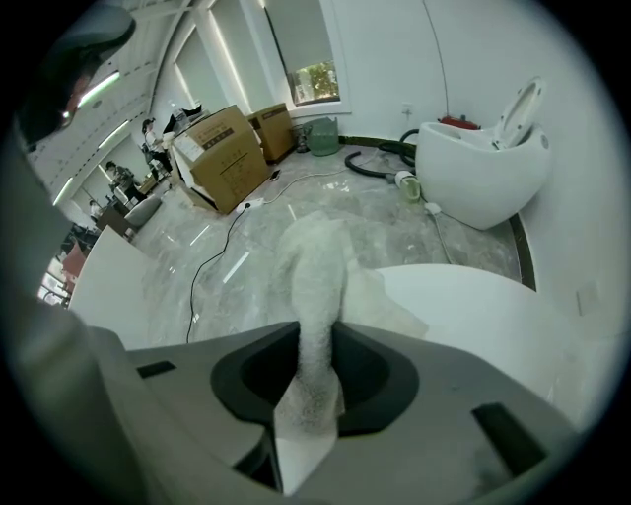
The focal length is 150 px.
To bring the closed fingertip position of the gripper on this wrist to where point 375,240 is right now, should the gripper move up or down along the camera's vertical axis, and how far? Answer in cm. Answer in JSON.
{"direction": "up", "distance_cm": 7.6}

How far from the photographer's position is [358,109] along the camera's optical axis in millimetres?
1129

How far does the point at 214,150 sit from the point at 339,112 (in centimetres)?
127.8

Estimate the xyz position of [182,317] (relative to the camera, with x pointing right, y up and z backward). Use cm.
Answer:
(-75.8, -41.9, -63.8)

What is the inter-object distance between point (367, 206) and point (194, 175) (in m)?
1.116

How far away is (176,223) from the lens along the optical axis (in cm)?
129.8

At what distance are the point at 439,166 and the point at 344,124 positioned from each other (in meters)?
1.241

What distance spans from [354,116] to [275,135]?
2.751 feet

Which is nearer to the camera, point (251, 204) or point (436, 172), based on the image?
point (436, 172)

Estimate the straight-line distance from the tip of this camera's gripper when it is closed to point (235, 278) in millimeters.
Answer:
753

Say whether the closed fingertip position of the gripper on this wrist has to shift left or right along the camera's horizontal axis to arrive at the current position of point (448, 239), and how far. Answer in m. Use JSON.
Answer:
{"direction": "right", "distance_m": 0.701}

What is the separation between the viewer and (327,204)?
91.9cm

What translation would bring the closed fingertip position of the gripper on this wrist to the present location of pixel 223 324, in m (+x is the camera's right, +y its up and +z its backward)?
(-0.420, -0.326, -0.478)

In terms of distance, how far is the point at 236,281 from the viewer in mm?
712

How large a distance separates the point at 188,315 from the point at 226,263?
376 millimetres

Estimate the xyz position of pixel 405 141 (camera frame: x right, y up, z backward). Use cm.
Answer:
(86.9, 97.8, -109.7)

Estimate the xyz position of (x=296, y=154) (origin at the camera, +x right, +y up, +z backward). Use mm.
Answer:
(-204, 1052, -1558)

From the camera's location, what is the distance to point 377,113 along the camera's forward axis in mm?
1070

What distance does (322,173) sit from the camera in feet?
3.857

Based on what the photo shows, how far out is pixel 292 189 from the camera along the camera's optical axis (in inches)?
43.41

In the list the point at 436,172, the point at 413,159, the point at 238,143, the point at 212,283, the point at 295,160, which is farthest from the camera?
the point at 295,160

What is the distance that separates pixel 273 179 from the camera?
1.271m

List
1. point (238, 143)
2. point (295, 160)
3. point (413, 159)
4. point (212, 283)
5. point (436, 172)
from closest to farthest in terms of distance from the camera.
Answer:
point (436, 172) → point (212, 283) → point (238, 143) → point (413, 159) → point (295, 160)

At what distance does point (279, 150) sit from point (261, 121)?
0.367m

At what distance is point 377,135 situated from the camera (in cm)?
123.8

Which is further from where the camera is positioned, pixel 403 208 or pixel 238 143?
pixel 238 143

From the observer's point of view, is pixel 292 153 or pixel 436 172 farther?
pixel 292 153
